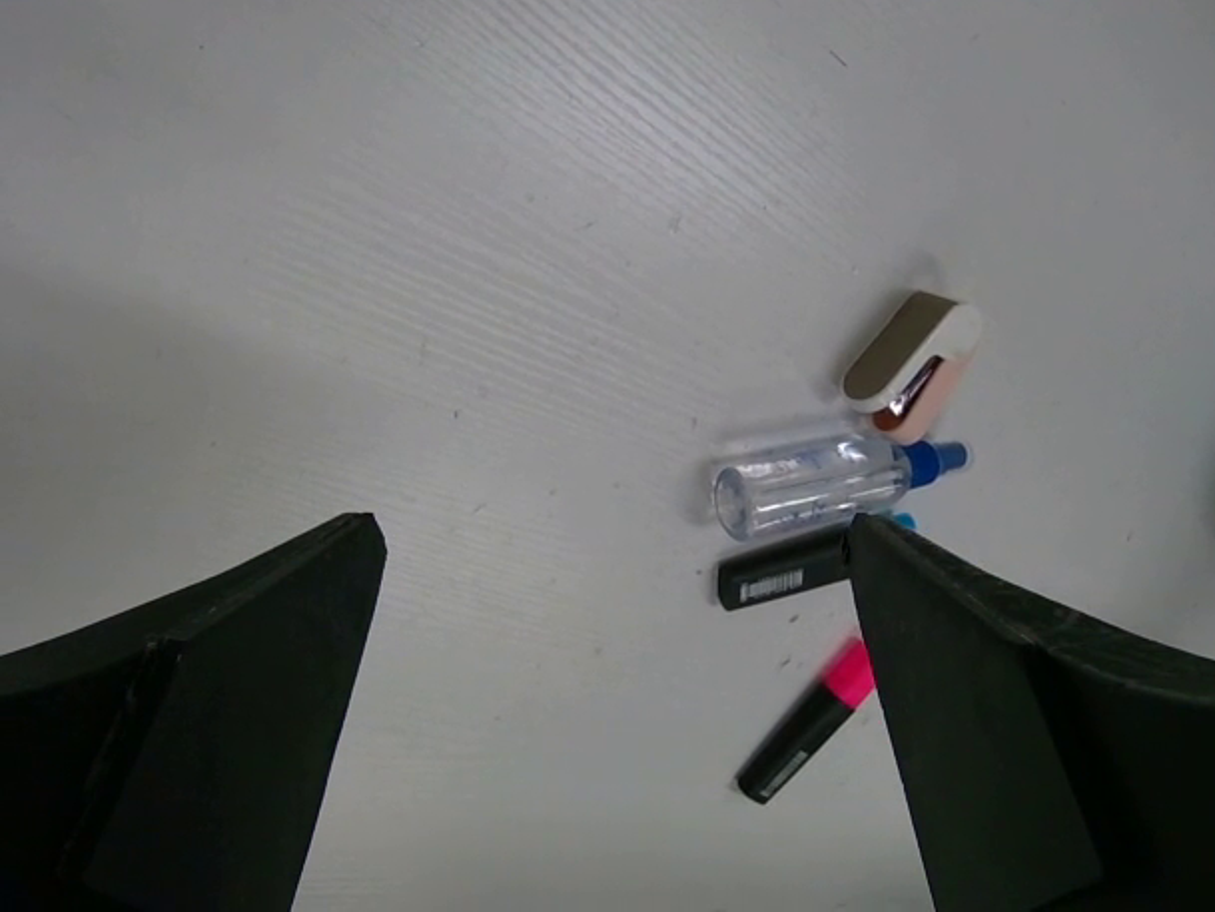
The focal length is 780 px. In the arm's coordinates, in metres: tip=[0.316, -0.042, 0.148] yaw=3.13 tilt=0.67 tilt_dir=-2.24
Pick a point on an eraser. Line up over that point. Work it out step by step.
Eraser: pixel (914, 362)
Where the gripper would land: (449, 358)
Error right in the image ≈ 0.187 m
Error up in the image ≈ -0.018 m
Image right, in the arm's axes = (cos(yaw), sin(yaw)) = (cos(3.13), sin(3.13)) = (-1.000, 0.012)
Image up, in the arm's axes = (-sin(yaw), cos(yaw)) = (-0.012, -1.000)
Move = error right · image right + error up · image up = 0.187 · (-1.000, 0.012) + (-0.018) · (-0.012, -1.000) = (-0.187, 0.020) m
New position = tip + move = (0.316, -0.042) + (-0.187, 0.020) = (0.129, -0.022) m
Length of the move = √((-0.187)² + 0.020²) = 0.188 m
Already lined up (within 0.02 m)? 0.188 ≥ 0.02, so no
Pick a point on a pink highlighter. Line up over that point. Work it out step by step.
Pink highlighter: pixel (809, 723)
Where the gripper would land: (449, 358)
Error right in the image ≈ 0.168 m
Error up in the image ≈ -0.218 m
Image right, in the arm's axes = (cos(yaw), sin(yaw)) = (cos(3.13), sin(3.13)) = (-1.000, 0.012)
Image up, in the arm's axes = (-sin(yaw), cos(yaw)) = (-0.012, -1.000)
Move = error right · image right + error up · image up = 0.168 · (-1.000, 0.012) + (-0.218) · (-0.012, -1.000) = (-0.165, 0.220) m
New position = tip + move = (0.316, -0.042) + (-0.165, 0.220) = (0.151, 0.178) m
Length of the move = √((-0.165)² + 0.220²) = 0.275 m
Already lined up (within 0.02 m)? 0.275 ≥ 0.02, so no
